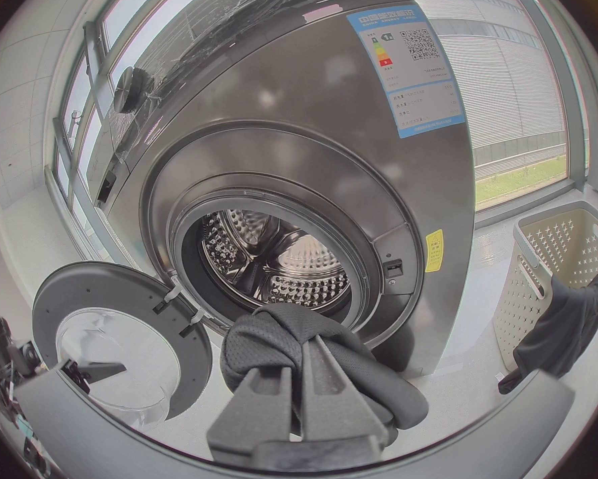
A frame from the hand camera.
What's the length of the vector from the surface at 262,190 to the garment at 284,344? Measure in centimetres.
Best guess: 14.1 centimeters.
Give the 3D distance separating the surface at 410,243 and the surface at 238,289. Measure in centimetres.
Estimated: 36.8 centimeters.
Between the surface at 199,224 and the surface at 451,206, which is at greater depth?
That's the surface at 199,224.
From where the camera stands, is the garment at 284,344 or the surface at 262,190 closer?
The garment at 284,344, by the look of it.
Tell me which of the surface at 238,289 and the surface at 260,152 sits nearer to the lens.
The surface at 260,152 is the nearer one.
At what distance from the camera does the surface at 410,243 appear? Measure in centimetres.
About 16.5 centimeters.
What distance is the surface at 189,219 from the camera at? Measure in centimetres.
It's roughly 20.5 centimeters from the lens.
